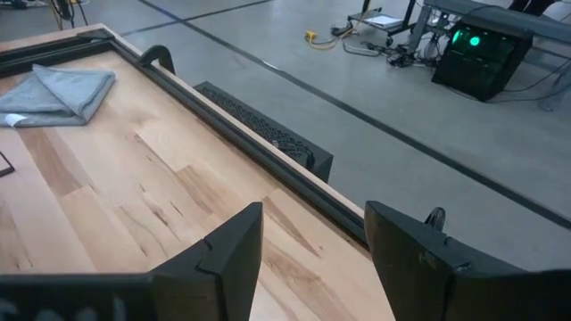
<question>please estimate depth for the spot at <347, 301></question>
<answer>Close to 29.3 centimeters.</answer>
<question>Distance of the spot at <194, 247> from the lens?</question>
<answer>7.0 centimeters from the camera.</answer>
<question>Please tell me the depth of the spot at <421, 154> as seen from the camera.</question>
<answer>Somewhere near 178.2 centimeters.</answer>
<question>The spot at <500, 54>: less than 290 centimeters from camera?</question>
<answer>Yes</answer>
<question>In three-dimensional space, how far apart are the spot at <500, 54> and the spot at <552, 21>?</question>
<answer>I get 38.7 centimeters.</answer>
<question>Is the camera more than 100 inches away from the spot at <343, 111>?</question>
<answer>No</answer>
